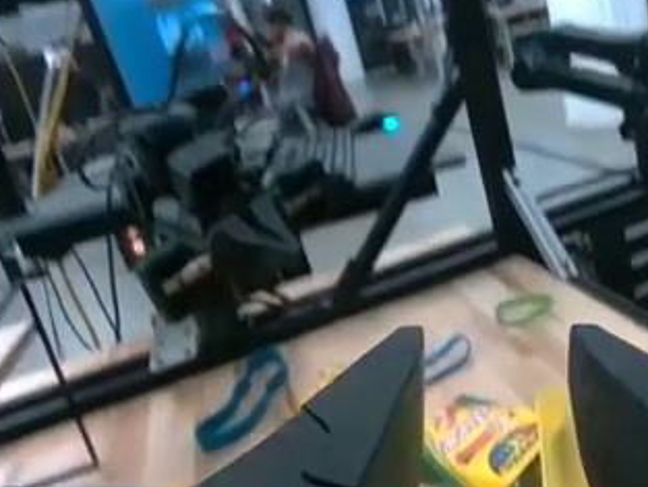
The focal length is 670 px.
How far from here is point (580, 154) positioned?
3.784 m

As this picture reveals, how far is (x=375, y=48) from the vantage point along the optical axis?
5.017 metres

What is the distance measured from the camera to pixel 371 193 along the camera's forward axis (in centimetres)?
114.9

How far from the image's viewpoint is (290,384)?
68.7 centimetres

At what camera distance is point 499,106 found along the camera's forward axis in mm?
765

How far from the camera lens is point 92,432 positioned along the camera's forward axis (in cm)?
72.7

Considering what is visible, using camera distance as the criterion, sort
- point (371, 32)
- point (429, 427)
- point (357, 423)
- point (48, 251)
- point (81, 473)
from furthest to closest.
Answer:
point (371, 32) > point (48, 251) > point (81, 473) > point (429, 427) > point (357, 423)

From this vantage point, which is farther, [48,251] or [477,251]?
[48,251]

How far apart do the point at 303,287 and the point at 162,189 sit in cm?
30.2

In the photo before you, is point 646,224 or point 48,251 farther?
point 48,251

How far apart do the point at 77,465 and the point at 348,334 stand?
0.288m

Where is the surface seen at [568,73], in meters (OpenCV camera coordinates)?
(0.368, -0.256, 0.960)

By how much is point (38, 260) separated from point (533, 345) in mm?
898

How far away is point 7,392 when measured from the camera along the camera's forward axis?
844 millimetres

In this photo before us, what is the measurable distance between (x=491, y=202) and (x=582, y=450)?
0.736 metres

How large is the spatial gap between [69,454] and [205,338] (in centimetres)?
17.6

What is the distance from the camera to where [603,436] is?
0.279 ft

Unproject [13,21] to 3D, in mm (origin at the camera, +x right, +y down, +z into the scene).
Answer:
(-543, -396, 1293)

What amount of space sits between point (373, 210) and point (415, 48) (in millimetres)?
4130

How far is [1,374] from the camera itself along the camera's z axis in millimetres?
543

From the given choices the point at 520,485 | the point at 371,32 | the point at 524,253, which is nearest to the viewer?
the point at 520,485

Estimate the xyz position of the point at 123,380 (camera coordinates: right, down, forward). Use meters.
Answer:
(-0.215, 0.150, 0.786)

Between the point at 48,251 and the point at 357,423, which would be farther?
the point at 48,251
